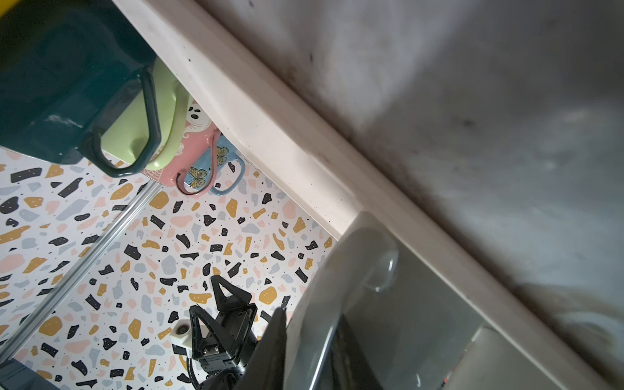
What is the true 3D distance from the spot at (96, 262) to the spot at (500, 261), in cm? Looks like 105.9 cm.
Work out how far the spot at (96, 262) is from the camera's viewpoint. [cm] About 75.1 cm.
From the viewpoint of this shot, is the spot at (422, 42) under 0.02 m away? no
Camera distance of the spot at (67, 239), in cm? About 62.7 cm from the camera.
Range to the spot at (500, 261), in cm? The camera is 7.2 cm from the spot at (500, 261).
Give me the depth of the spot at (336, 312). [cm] That's 7.5 cm.
